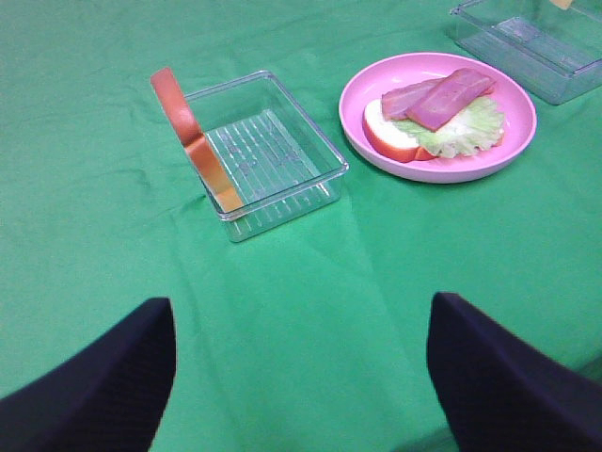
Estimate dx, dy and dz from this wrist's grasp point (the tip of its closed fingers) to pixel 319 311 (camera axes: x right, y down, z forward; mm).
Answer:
(17, 58, 272)

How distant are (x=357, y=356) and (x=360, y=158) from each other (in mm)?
225

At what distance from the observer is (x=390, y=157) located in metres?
0.498

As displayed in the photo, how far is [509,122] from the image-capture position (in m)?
0.517

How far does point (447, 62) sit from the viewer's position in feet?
1.891

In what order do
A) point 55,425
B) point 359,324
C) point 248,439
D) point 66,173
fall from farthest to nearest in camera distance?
point 66,173, point 359,324, point 248,439, point 55,425

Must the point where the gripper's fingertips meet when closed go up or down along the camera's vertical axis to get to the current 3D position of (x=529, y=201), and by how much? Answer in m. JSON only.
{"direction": "up", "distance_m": 0.035}

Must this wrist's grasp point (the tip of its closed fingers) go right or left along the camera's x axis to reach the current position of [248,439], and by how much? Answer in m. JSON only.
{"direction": "left", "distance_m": 0.036}

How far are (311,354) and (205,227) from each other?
0.167 metres

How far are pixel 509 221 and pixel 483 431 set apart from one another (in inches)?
15.41

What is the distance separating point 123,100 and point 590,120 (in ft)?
1.858

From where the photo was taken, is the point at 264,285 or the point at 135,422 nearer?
the point at 135,422

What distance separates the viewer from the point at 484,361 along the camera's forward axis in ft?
0.294

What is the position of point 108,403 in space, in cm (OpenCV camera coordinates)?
(-3.4, 3.5, 8.3)

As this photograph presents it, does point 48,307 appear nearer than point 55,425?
No

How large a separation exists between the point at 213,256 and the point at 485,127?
31.3 cm

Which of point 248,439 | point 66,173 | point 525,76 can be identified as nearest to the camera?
point 248,439

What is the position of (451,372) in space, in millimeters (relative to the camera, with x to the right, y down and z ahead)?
(34, 38, 106)

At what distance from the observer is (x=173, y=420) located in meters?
0.342

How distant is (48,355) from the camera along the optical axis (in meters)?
0.380

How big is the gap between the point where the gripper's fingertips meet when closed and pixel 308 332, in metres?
0.270

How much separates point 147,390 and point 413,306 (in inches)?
12.64

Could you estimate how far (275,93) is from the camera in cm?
54.3

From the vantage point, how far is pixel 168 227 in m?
0.462

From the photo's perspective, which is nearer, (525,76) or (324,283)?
(324,283)

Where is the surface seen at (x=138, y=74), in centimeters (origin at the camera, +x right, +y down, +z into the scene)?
(-22.2, -18.1, 64.7)

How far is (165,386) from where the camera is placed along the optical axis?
112 mm
